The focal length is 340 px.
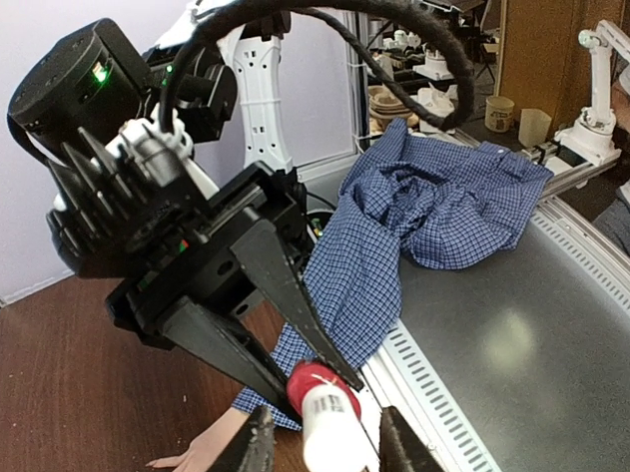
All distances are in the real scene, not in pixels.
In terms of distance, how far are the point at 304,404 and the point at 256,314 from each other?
0.392m

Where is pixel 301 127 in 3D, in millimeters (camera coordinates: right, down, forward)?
(-31, -233, 697)

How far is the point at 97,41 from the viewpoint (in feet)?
0.383

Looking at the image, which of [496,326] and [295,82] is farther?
[295,82]

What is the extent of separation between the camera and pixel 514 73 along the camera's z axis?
84.97 inches

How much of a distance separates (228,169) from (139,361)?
422mm

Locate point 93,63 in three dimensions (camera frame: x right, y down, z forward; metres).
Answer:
(-0.099, -0.078, 0.115)

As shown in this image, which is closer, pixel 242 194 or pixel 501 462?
pixel 242 194

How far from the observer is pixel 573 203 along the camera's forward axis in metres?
0.581

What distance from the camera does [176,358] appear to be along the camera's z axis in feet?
1.438

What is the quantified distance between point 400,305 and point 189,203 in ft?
1.351

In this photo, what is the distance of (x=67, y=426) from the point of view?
358 mm

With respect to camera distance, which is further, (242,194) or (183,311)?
(242,194)

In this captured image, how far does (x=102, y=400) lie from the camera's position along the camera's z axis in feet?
1.286

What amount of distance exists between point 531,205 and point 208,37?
2.070ft

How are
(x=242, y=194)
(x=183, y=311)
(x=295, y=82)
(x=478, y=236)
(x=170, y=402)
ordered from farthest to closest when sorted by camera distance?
(x=295, y=82), (x=478, y=236), (x=170, y=402), (x=242, y=194), (x=183, y=311)

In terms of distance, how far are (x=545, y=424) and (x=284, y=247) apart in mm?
394

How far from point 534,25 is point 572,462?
8.808 ft

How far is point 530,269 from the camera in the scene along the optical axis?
1.517ft

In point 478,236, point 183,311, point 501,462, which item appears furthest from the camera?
point 478,236

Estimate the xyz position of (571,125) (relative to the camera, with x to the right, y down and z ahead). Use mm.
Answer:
(1977, -882, 1990)

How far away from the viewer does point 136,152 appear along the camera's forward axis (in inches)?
2.46

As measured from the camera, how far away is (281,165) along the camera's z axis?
1.506 ft
